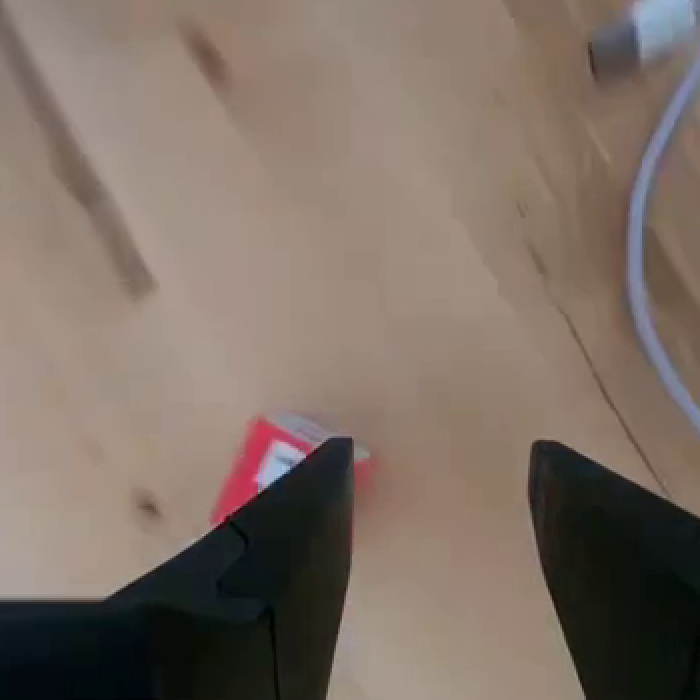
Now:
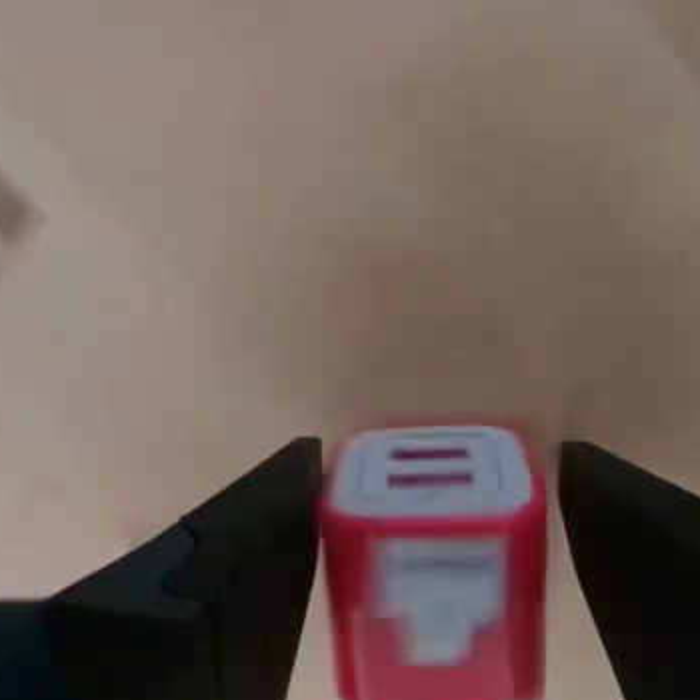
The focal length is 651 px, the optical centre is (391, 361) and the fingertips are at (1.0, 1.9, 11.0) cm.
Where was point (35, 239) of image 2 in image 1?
[147, 297]
